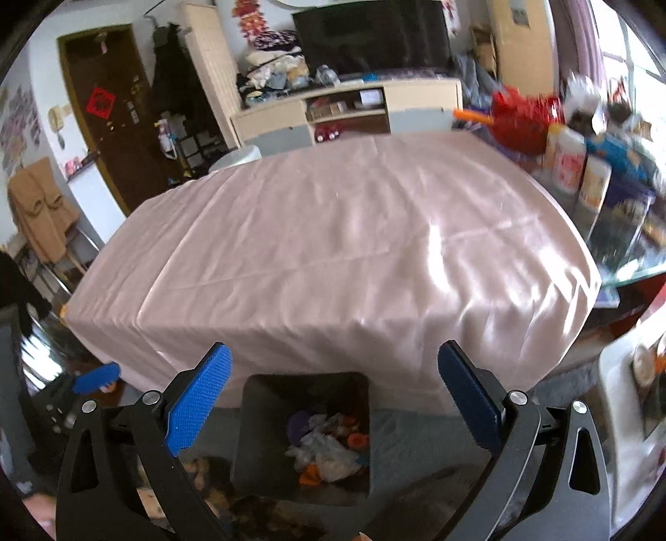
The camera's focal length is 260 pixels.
How far is pixel <216, 144> located from pixel <310, 410>? I need it in m.
2.120 meters
Estimate depth: pixel <413, 323>. I need it in m.
0.211 meters
Tell me: pixel <123, 289> or pixel <329, 407>, which is nearer the camera?
pixel <123, 289>
For this image, determine the depth of pixel <361, 178>. I need it in m.
0.401 meters
From this vantage point, how far off is pixel <267, 253>? I need it in m.
0.313 meters
Compute the norm of the vector from pixel <361, 178> to pixel <329, 407>. I need it in m.
0.443 meters
